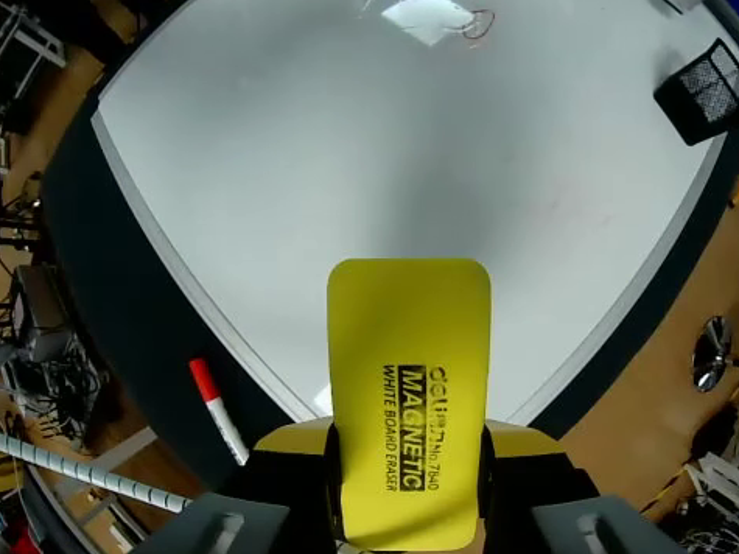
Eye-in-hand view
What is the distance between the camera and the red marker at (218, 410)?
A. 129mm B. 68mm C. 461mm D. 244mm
D.
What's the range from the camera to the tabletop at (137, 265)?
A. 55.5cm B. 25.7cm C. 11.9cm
B.
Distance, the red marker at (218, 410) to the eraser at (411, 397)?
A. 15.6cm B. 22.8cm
B.
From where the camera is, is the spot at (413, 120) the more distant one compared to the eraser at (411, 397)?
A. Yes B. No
A.
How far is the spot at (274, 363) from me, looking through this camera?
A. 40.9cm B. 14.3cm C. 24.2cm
C.
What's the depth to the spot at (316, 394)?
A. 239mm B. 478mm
A.
